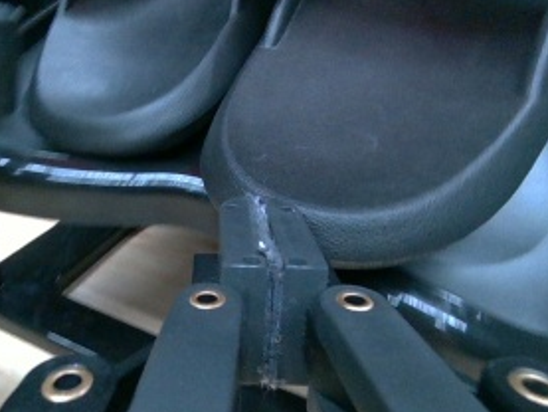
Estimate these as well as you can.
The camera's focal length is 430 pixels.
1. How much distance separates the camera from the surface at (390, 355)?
5.9cm.
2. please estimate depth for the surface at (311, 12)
16.9cm.
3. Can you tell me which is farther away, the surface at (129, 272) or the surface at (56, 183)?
The surface at (129, 272).
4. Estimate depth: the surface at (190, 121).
15.0cm.
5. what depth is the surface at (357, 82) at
15.2cm.
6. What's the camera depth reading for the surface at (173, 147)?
15.2cm.
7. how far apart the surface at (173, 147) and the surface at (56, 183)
4.3cm.
